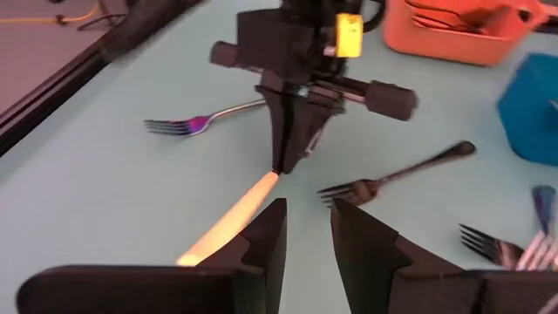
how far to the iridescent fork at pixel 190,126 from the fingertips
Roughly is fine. around 24 cm
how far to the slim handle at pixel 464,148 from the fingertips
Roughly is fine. around 30 cm
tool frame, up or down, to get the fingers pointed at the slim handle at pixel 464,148 down
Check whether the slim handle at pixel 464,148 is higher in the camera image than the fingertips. yes
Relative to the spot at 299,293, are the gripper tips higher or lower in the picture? higher
